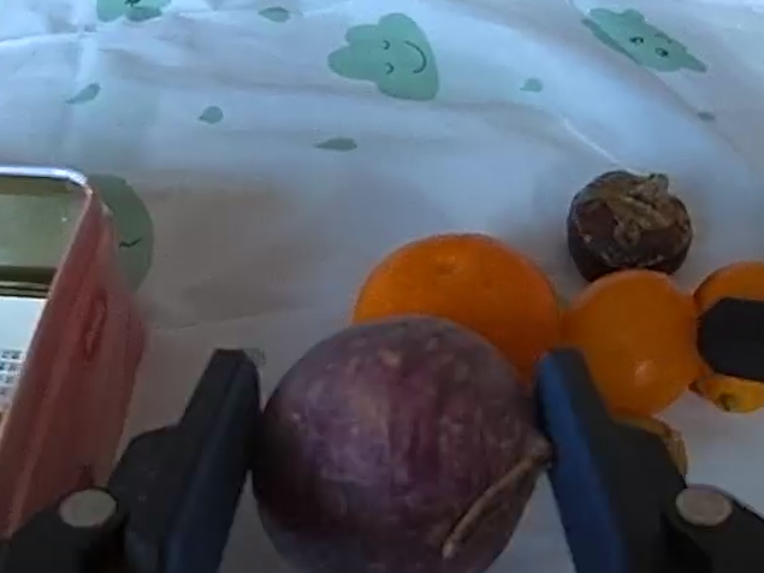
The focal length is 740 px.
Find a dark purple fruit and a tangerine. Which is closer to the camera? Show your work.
Dark purple fruit: at (627, 218), depth ≈ 20.1 cm
Tangerine: at (466, 278), depth ≈ 16.0 cm
Comparison: 16.0 < 20.1
Closer: tangerine
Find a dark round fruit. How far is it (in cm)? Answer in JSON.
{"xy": [400, 447], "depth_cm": 9.7}
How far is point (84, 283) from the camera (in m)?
0.143
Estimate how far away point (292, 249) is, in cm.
20.8
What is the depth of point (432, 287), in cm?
15.9
